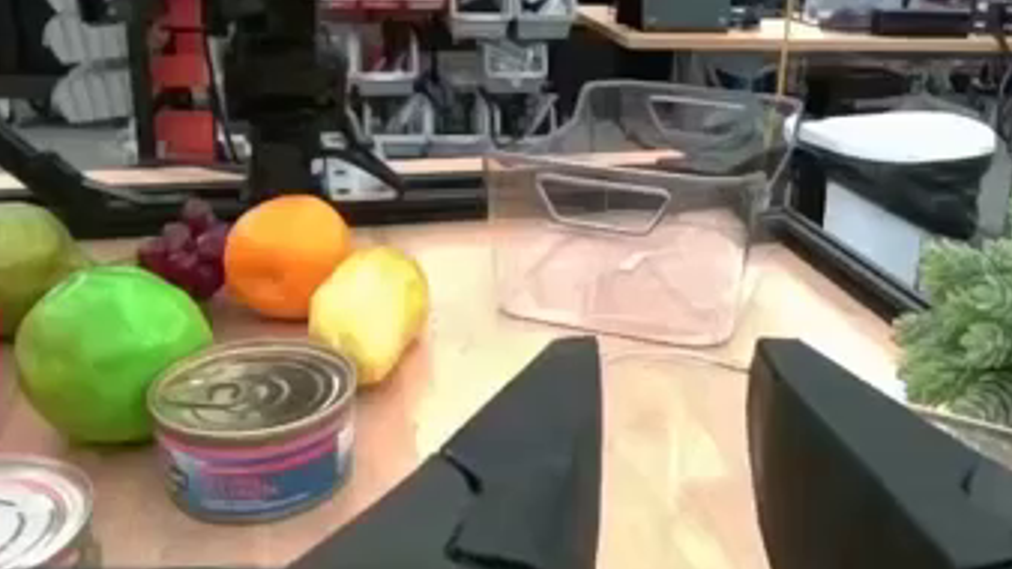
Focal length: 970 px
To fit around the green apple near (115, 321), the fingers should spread 2.5 inches.
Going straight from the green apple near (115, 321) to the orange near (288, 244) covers 5.6 inches.
